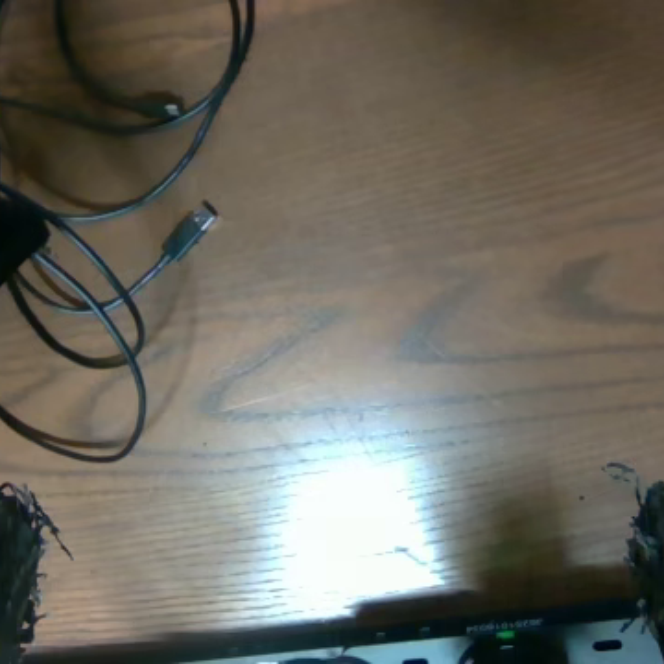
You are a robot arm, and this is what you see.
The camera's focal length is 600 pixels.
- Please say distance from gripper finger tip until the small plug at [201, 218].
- 31 cm
